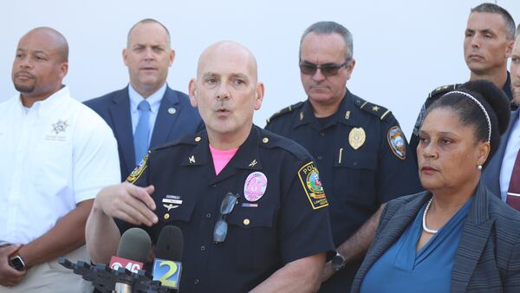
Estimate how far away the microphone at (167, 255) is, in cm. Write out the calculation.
Edge pixels: (172, 225), (164, 287)
True size across the view: about 21.7 cm
Size in the image = sqrt((172 - 164)^2 + (287 - 225)^2) = 63 px
Focal length: about 890 px
Depth = focal length * true size / size in the image = 890 * 21.7 / 63 = 306.6 cm
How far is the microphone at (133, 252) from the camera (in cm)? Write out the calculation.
Edge pixels: (133, 227), (133, 272)
True size across the view: about 15.3 cm
Size in the image = 272 - 227 = 45 px
Depth = focal length * true size / size in the image = 890 * 15.3 / 45 = 302.6 cm
